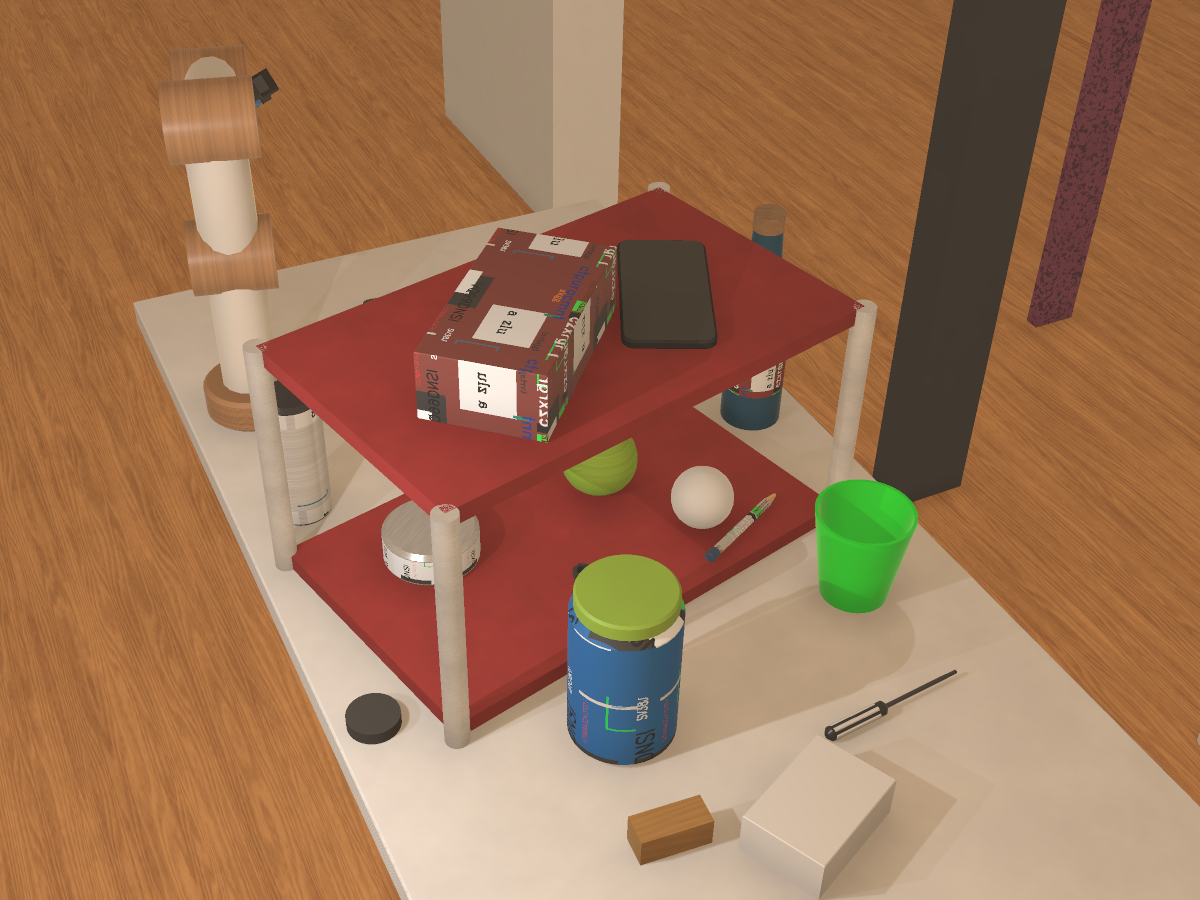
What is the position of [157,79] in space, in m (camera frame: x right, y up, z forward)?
(-1.223, 1.024, 4.164)

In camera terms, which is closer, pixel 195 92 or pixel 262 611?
pixel 195 92

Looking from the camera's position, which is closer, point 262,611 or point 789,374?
point 262,611

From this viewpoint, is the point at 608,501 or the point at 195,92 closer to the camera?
the point at 195,92

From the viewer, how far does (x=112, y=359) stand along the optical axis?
310.9 centimetres

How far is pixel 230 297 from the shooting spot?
4.628 feet

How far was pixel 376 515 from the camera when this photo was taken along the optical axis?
53.92 inches

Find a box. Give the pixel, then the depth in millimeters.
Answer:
(516, 334), 1108 millimeters

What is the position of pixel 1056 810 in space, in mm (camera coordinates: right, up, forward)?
(346, -273, 1142)

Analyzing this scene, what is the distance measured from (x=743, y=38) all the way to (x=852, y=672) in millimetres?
3517

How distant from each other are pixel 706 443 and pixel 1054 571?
140.4cm

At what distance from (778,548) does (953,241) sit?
48.33 inches

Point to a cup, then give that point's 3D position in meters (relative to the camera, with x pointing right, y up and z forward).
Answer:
(863, 520), at (0.232, -0.062, 1.324)

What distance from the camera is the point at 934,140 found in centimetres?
239.8

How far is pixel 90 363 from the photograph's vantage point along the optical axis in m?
3.097

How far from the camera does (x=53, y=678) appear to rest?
2.413 m

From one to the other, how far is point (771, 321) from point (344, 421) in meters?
0.361

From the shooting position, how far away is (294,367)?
1173 millimetres

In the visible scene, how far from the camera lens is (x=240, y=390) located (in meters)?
1.477
